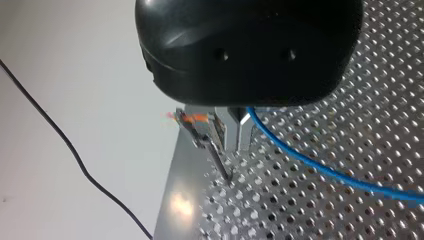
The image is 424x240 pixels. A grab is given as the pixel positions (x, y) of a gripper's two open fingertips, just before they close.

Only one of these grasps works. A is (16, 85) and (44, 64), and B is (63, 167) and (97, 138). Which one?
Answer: B

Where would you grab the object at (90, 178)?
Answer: [[33, 118], [56, 101]]

